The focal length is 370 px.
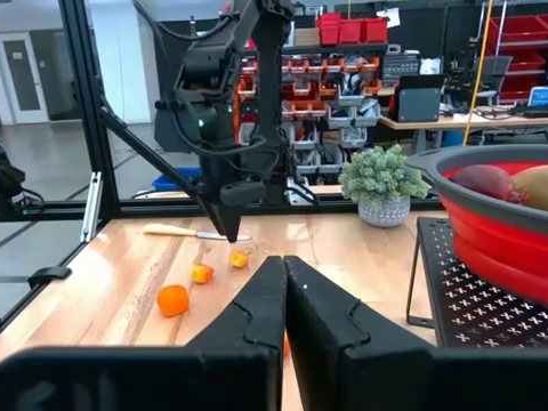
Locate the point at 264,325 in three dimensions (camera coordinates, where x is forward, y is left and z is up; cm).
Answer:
(6.4, 0.2, -2.1)

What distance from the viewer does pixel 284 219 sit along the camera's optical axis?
766 millimetres

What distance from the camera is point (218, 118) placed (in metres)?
0.472

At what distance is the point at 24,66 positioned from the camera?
15.278ft

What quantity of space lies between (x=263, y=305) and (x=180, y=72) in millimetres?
447

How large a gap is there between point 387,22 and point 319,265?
2.029 meters

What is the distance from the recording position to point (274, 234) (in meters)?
0.698

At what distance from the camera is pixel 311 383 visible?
0.250 feet

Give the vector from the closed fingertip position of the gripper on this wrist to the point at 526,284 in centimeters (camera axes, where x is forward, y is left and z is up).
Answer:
(15.0, -16.7, -3.4)

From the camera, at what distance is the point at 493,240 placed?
10.13 inches

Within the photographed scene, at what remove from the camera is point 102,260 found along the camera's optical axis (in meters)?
0.612

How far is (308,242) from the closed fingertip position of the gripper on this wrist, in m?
0.561

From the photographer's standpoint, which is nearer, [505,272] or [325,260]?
[505,272]

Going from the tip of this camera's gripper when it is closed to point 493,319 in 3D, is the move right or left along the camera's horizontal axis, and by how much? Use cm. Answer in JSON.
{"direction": "right", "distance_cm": 14.6}

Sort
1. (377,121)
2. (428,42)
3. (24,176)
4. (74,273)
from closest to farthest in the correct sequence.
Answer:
(74,273)
(24,176)
(377,121)
(428,42)

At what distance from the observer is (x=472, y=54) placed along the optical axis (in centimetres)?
419.8

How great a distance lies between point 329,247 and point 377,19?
1942 millimetres

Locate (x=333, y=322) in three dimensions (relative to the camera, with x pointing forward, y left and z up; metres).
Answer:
(0.067, -0.010, -0.021)

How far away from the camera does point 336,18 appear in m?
2.120

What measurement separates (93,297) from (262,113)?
0.441m

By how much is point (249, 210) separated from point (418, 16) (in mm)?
4626

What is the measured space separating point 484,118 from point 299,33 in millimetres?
1254

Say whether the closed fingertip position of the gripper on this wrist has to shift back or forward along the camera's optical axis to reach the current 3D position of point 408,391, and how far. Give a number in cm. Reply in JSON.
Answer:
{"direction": "back", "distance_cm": 7.0}

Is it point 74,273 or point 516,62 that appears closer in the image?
point 74,273

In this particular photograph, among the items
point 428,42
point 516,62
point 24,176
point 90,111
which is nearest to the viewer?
point 90,111

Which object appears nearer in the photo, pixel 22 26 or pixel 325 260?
pixel 325 260

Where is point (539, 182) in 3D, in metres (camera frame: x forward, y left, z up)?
(0.305, -0.207, 0.018)
